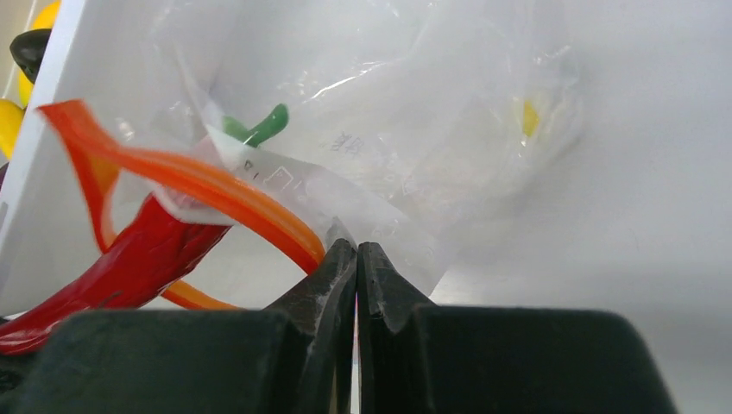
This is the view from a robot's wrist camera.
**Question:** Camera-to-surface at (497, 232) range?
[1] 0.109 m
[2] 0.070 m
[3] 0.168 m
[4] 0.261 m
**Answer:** [4]

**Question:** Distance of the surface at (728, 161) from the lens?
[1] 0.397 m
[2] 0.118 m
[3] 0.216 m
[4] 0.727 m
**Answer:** [3]

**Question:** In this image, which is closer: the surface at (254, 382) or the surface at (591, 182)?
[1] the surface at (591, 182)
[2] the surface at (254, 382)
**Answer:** [2]

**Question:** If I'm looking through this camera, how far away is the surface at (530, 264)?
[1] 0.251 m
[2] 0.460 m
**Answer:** [1]

